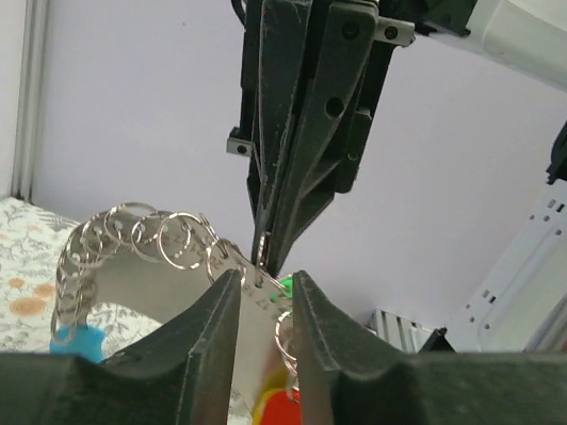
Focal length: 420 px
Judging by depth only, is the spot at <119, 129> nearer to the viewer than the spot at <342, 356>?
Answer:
no
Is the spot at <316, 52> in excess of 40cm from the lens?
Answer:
no
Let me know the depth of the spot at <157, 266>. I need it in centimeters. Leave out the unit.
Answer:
18.0
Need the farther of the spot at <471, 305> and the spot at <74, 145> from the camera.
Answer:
spot at <74, 145>
